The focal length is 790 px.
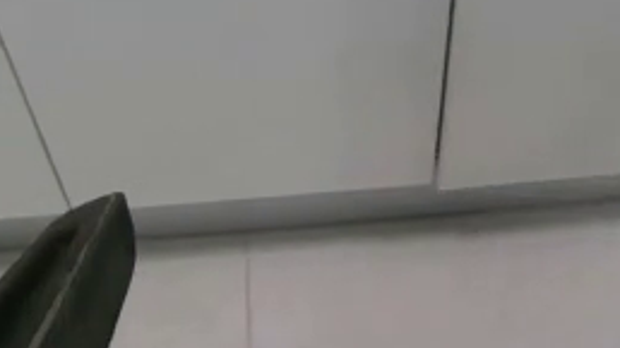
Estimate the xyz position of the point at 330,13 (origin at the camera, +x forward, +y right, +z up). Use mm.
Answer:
(717, 19, 140)

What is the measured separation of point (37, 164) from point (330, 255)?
34.0cm

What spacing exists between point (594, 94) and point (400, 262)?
0.962 feet

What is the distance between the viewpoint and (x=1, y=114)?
30.12 inches

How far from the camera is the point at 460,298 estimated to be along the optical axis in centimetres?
89.6

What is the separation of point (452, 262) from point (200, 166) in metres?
0.320

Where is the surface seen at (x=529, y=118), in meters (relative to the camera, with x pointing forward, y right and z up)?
(0.824, 0.231, 0.057)

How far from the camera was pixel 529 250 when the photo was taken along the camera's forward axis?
37.18 inches

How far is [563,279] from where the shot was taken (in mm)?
911

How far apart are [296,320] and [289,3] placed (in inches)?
14.06

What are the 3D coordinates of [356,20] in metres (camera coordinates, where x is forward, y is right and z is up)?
(0.723, 0.043, 0.136)

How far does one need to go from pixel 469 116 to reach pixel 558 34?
0.121 meters

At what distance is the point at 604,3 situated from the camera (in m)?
0.729

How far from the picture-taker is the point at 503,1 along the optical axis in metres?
0.720

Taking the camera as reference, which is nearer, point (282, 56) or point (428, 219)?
point (282, 56)

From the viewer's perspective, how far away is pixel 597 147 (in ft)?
2.823

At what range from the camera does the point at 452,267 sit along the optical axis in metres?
0.928

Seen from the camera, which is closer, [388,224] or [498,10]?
[498,10]

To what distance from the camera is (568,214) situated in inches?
38.82

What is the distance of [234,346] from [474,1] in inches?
17.20
